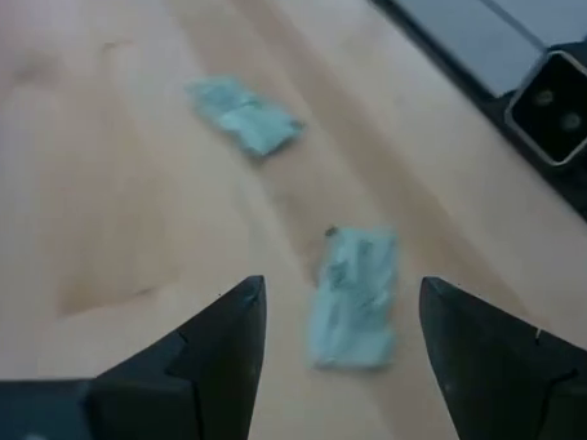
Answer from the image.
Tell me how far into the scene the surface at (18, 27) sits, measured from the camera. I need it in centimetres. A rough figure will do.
24

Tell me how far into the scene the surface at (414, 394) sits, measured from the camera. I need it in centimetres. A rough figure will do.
15

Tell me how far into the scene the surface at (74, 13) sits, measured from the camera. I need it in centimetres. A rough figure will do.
25

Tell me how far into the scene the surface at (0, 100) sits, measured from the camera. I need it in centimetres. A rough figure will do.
20

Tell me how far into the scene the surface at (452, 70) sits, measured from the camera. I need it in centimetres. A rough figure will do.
26

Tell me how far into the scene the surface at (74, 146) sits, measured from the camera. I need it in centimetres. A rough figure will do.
19

